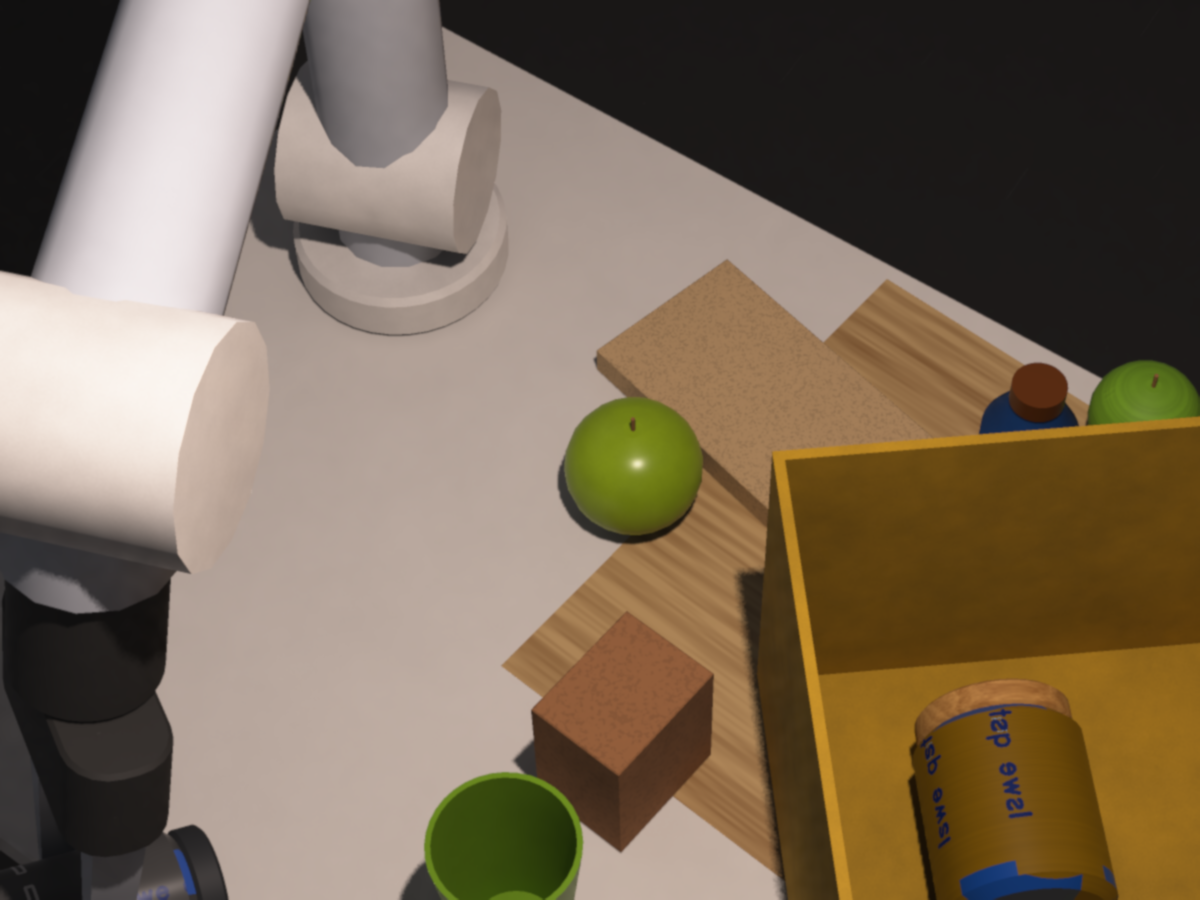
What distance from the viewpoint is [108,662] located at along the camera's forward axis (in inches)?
39.10

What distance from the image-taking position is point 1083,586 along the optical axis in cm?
128.1

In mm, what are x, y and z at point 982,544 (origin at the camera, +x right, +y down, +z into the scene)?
(196, 48, 1237)

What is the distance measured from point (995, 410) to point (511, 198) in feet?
1.252

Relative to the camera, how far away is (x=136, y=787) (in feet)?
3.317

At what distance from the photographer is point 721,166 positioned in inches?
103.56

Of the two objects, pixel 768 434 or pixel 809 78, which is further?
pixel 809 78

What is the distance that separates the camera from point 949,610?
1.290m

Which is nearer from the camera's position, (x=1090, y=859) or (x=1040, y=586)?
(x=1090, y=859)

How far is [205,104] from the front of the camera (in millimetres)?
974

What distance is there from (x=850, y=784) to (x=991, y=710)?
0.110 metres

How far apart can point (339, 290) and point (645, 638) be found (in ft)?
1.107

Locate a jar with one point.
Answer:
[1009, 796]

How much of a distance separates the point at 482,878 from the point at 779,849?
0.525ft

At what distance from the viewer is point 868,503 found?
119.6cm

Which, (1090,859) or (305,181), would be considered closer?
(1090,859)

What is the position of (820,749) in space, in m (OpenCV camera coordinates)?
(0.098, 0.133, 1.070)

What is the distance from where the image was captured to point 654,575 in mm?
1379
